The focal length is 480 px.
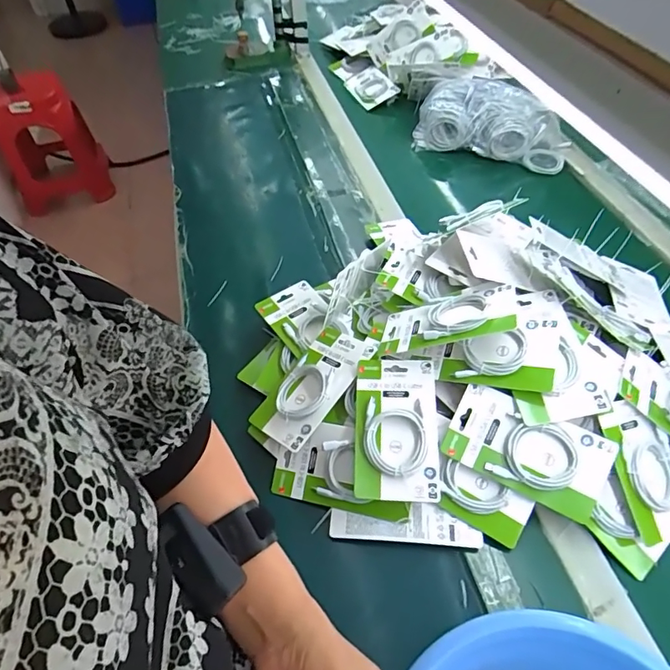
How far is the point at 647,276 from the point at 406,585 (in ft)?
2.212

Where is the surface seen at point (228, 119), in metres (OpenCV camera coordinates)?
(-0.301, -0.611, 1.369)

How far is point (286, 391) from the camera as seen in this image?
68.0cm

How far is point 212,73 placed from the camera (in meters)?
1.460

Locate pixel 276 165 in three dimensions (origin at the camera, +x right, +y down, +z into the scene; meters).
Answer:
(-0.147, -0.421, 1.205)

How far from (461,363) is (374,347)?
121 millimetres

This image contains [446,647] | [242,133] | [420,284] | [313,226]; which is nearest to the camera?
[446,647]

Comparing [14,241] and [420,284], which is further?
[420,284]

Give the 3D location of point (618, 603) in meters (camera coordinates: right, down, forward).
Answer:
(0.319, 0.302, 0.545)

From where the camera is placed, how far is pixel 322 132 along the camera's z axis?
123.8 centimetres

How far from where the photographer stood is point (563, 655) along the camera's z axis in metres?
0.450

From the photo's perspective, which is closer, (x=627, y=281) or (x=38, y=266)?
(x=38, y=266)

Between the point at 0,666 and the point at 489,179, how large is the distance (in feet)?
4.129

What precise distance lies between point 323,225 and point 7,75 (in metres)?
1.879

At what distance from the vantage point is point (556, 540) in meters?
0.585

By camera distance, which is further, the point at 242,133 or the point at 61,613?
the point at 242,133

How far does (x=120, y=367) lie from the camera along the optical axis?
12.44 inches

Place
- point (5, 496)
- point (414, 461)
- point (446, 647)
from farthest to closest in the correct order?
1. point (414, 461)
2. point (446, 647)
3. point (5, 496)

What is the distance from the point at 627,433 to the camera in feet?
1.989

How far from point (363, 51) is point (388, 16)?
148mm

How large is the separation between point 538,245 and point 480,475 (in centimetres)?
40.3

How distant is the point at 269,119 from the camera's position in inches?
51.46

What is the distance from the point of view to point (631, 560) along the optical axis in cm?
58.5
